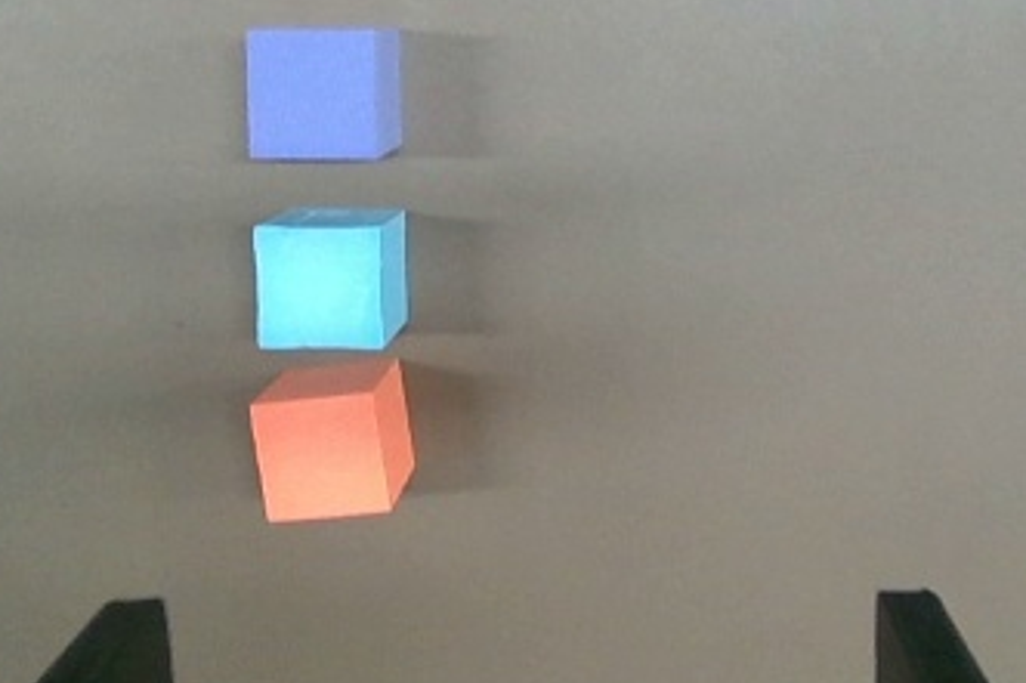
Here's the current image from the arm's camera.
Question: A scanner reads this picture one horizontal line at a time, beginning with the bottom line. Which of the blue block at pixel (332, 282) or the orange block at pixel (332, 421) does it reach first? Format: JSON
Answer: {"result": "the orange block"}

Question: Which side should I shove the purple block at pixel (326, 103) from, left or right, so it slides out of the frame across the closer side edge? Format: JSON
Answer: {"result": "right"}

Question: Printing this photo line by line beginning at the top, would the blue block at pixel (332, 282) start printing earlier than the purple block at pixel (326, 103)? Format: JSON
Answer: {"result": "no"}

